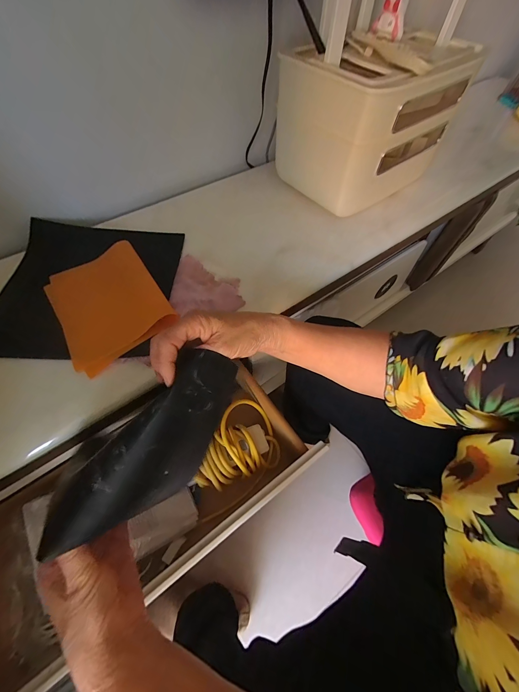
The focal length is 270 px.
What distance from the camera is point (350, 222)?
0.499m

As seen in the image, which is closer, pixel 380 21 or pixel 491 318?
pixel 380 21

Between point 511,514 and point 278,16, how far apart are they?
737 millimetres

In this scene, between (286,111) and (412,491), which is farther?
(286,111)

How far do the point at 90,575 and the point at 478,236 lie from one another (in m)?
1.468

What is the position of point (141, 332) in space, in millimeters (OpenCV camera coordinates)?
(-156, -19, 359)

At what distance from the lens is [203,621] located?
490mm

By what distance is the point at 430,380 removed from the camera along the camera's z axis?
0.308 metres

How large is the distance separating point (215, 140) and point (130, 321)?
447 mm

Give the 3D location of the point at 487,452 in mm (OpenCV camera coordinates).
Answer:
(230, 108, 272)

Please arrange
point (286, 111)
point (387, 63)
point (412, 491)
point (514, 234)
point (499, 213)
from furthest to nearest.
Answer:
point (514, 234) > point (499, 213) > point (286, 111) > point (387, 63) > point (412, 491)

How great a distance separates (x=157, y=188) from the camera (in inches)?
24.28

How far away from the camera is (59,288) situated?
0.394 m

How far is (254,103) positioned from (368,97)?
25.5 cm

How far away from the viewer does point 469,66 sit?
16.22 inches

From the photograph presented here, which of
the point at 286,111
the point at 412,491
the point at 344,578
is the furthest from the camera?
the point at 344,578

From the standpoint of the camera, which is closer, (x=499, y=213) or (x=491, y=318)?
(x=499, y=213)

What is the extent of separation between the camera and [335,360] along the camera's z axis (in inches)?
12.70

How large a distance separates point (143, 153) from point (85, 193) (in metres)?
0.148

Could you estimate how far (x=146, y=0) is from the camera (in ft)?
1.358

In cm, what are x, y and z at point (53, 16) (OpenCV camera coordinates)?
(-32.7, -52.1, 42.7)

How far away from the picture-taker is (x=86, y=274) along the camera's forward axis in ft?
1.328

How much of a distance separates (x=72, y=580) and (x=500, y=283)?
1.743 m
